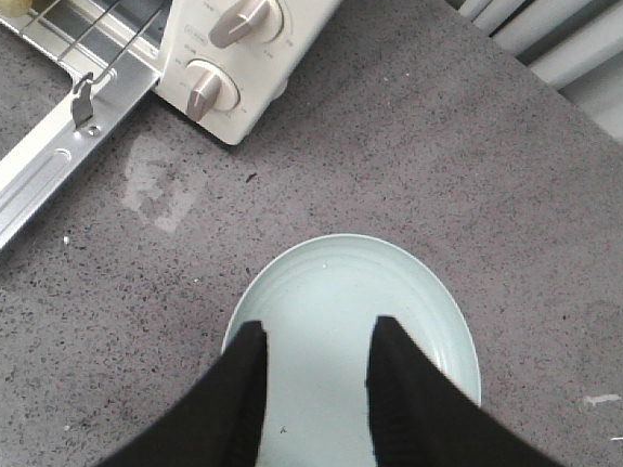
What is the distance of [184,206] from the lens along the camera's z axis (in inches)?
15.00

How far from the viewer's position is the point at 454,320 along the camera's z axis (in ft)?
1.369

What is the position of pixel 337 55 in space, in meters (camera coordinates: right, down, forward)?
(0.024, -0.162, 0.478)

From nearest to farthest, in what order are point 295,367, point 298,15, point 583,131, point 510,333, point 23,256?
point 298,15 → point 23,256 → point 295,367 → point 510,333 → point 583,131

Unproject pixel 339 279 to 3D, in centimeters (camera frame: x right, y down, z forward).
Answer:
(2.2, 3.5, 40.8)

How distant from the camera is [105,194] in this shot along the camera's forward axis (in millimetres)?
362

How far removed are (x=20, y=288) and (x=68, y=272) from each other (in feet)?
0.090

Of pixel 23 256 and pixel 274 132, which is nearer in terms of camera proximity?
pixel 23 256

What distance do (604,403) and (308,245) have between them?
1.065ft

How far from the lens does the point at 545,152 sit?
55.5 cm

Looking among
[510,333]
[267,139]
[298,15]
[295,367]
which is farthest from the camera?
[510,333]

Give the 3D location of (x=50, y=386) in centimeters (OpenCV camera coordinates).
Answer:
(-15.2, 8.9, 32.0)

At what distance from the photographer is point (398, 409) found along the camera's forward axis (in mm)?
87

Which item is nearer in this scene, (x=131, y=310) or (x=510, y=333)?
(x=131, y=310)

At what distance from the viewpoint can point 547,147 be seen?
0.558m

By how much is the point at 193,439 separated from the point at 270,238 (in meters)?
0.329

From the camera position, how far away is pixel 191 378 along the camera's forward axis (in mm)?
351

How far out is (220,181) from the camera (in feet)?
1.303

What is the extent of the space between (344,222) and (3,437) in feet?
0.861

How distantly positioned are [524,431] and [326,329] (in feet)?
0.645

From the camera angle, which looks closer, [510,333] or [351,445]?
[351,445]

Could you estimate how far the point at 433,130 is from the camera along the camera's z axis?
1.642 feet

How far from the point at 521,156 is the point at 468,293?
0.172m
